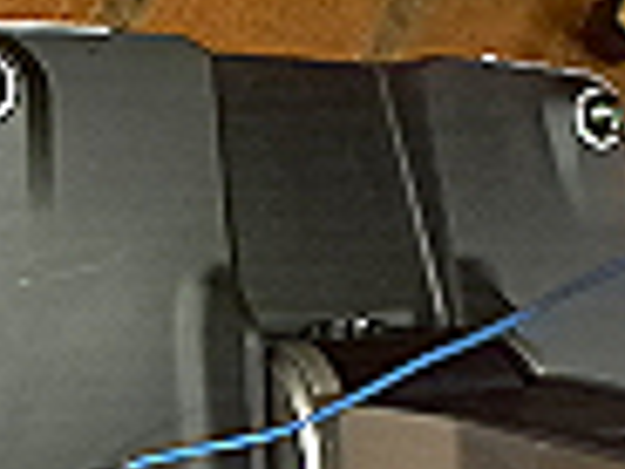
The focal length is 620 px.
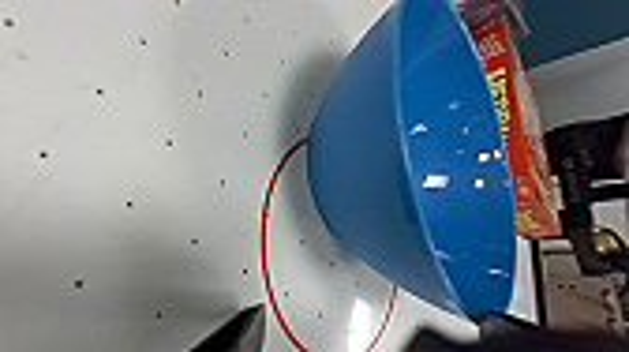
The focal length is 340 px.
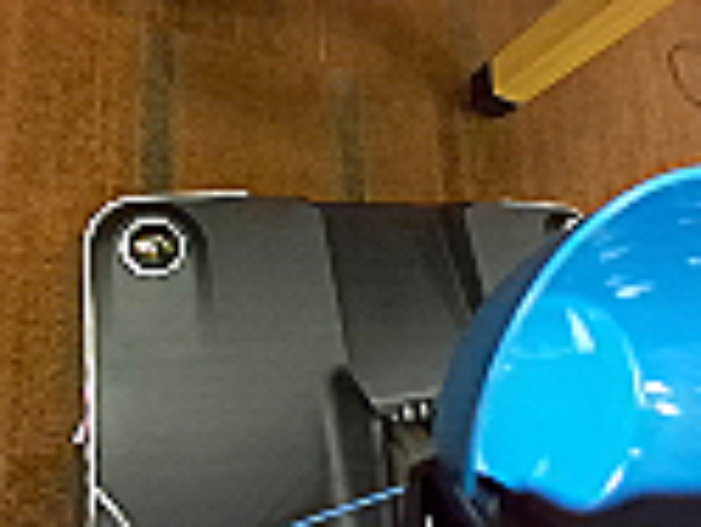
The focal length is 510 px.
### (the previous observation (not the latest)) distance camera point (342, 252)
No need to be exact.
187 millimetres

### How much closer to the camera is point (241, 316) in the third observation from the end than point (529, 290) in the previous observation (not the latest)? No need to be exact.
135 millimetres

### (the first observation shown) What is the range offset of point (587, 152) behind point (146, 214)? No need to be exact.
199 millimetres

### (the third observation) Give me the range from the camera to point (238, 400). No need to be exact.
448 millimetres

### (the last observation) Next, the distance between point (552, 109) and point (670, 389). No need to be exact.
994 millimetres

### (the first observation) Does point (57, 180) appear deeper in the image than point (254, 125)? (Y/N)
N

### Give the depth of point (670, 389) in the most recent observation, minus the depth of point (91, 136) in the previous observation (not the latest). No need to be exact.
88 millimetres

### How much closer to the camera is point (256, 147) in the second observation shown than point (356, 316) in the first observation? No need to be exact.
344 millimetres

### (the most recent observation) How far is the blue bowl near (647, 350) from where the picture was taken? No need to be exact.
190 millimetres

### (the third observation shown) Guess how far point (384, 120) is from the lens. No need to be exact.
941 millimetres

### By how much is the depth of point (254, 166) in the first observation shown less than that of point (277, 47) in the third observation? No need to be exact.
386 millimetres

